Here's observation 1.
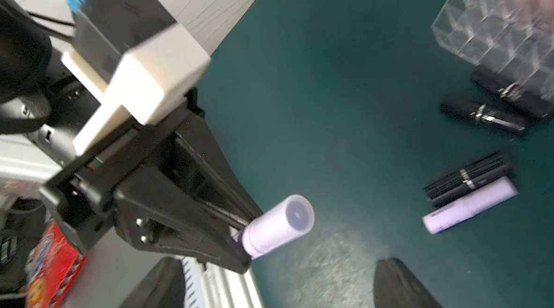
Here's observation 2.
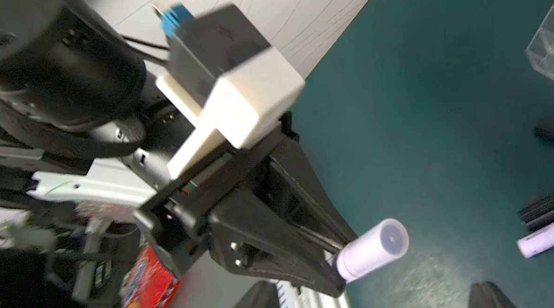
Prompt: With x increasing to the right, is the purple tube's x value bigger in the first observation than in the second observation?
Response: no

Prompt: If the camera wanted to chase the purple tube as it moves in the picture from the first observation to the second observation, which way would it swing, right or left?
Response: right

